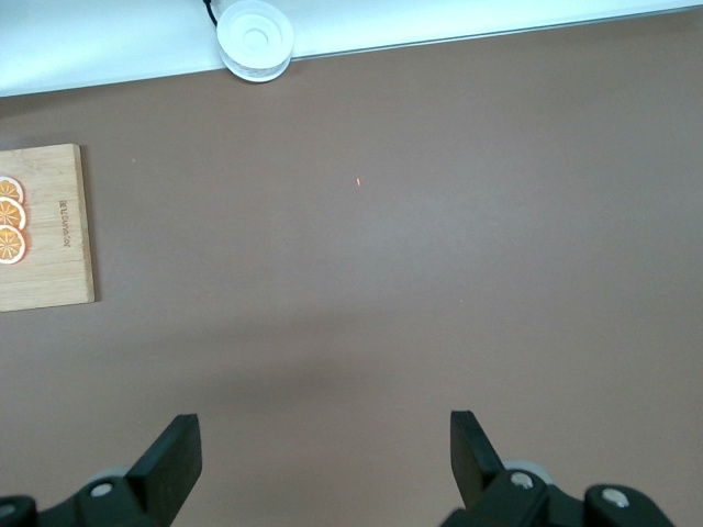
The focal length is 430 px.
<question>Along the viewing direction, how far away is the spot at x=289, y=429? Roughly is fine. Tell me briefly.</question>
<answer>Depth: 628 mm.</answer>
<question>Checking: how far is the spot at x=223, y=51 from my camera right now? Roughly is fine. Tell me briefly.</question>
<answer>It's about 599 mm away.</answer>
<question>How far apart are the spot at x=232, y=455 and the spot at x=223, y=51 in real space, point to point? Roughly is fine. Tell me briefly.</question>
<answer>I'd say 588 mm.</answer>
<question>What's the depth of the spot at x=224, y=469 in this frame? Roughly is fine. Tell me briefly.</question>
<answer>The depth is 629 mm.</answer>
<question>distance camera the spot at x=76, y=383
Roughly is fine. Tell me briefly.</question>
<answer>Maybe 637 mm.</answer>
